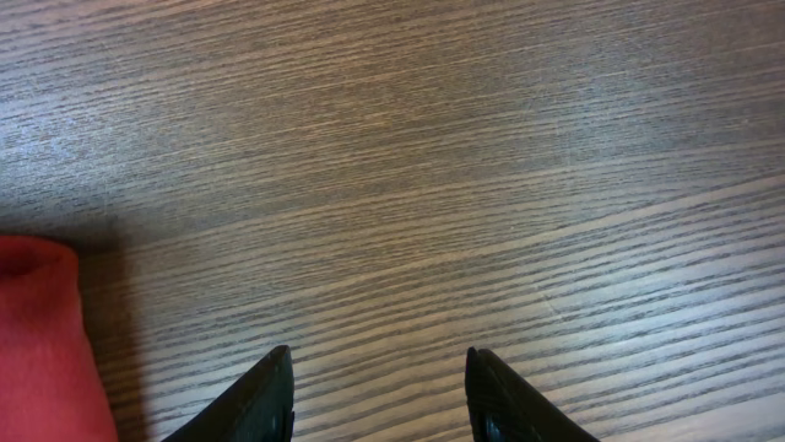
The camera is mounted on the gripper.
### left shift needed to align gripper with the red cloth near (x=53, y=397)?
yes

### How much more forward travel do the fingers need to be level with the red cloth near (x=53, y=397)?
0.027 meters

